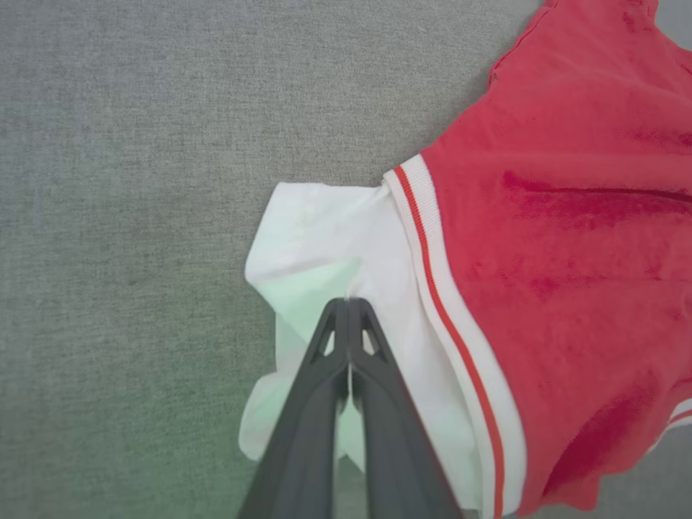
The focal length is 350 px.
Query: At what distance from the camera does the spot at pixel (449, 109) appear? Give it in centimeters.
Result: Approximately 17.1 centimeters.
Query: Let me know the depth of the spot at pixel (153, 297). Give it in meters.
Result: Approximately 0.128 meters.
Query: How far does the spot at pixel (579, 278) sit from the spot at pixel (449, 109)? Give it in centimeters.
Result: Approximately 10.3 centimeters.
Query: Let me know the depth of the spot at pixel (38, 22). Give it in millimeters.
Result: Approximately 153 millimeters.
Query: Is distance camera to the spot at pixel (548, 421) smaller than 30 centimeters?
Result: Yes.
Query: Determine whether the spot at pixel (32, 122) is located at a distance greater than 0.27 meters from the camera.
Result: No.
